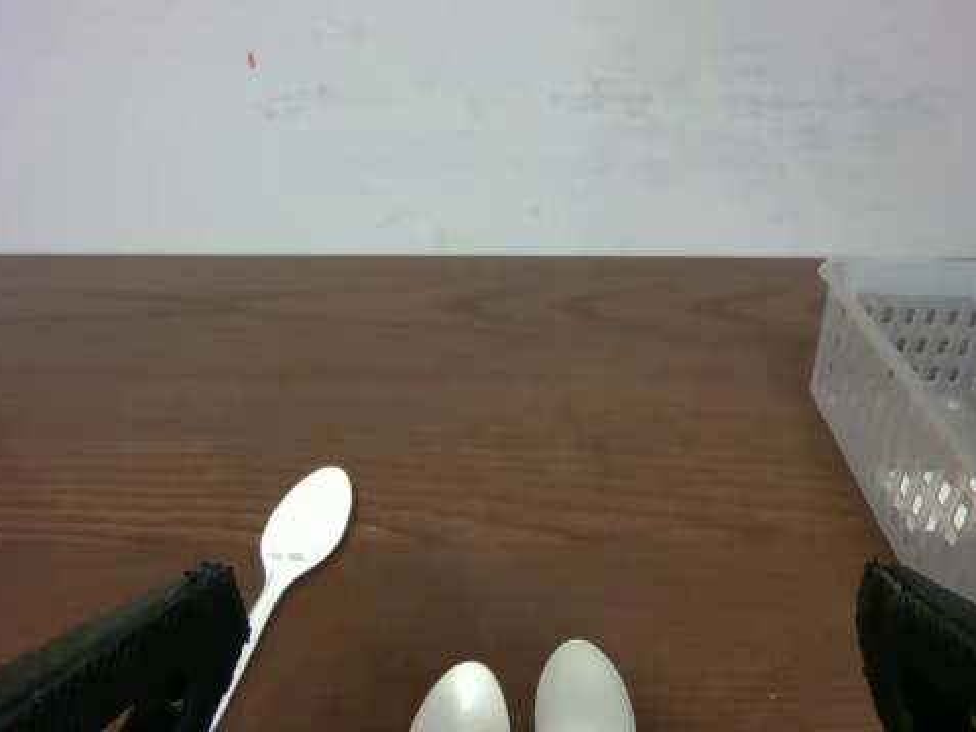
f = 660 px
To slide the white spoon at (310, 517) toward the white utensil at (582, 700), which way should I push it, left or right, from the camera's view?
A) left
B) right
B

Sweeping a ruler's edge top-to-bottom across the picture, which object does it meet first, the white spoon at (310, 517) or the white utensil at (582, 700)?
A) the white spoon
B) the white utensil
A

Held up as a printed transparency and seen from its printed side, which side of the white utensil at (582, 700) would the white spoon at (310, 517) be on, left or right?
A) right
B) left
B

